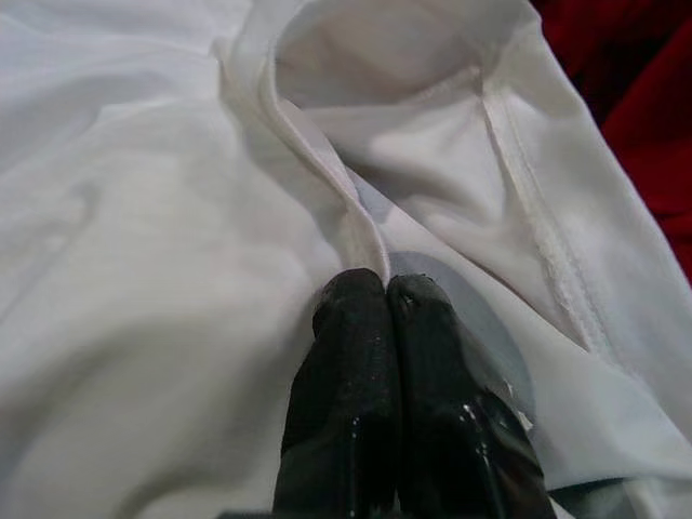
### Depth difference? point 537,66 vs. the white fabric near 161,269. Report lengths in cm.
3.1 centimeters

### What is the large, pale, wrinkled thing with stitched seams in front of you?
A piece of white fabric

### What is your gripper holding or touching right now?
The gripper's black fingers are closed at the hemmed edge of a white cloth.

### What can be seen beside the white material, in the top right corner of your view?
Some red fabric

